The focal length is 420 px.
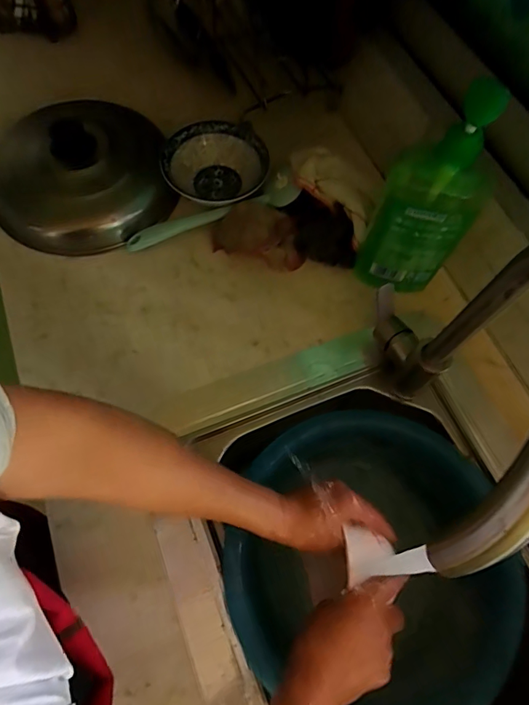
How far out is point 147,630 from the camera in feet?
1.337

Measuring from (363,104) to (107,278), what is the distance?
47.5cm

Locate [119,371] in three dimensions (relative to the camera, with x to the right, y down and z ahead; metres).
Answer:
(-0.178, 0.024, 0.511)

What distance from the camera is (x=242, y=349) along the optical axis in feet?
1.727

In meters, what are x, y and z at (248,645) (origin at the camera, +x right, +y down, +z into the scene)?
(-0.016, 0.295, 0.420)

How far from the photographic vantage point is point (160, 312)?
1.772ft

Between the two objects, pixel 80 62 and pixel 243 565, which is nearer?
pixel 243 565

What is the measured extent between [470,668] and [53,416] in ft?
1.469

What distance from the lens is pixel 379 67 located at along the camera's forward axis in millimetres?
607

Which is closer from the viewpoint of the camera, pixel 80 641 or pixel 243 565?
pixel 80 641

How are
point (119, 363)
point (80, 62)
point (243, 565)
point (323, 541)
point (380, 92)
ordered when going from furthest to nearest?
1. point (80, 62)
2. point (380, 92)
3. point (119, 363)
4. point (243, 565)
5. point (323, 541)

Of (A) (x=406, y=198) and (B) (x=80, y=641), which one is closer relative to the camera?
(B) (x=80, y=641)

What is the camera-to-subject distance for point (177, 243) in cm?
57.7

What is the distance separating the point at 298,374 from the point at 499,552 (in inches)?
13.39

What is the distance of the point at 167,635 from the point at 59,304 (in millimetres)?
402

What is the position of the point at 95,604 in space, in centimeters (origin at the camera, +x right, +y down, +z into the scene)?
(-16.5, 24.5, 40.6)

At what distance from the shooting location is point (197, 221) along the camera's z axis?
0.576 m

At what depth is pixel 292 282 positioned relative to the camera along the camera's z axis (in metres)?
0.565

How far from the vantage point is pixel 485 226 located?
0.499 meters

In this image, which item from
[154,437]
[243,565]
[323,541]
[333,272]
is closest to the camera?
[154,437]

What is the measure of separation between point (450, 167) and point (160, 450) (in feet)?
1.229

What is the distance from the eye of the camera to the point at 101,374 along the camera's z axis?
0.510 meters

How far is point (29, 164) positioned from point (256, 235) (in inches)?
13.52
